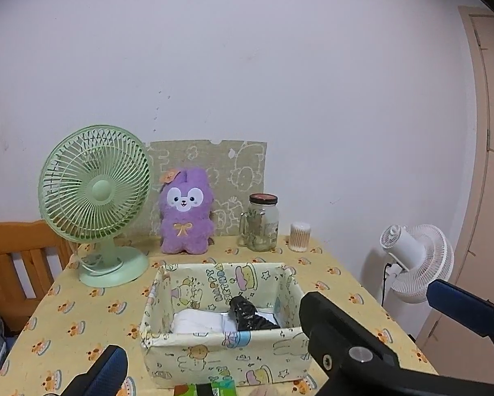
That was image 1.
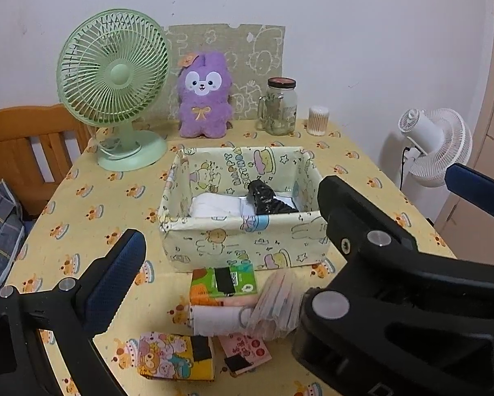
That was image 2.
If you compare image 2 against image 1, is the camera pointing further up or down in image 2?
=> down
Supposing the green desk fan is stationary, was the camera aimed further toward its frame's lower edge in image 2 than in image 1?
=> yes
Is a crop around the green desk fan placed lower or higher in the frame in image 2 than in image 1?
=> higher
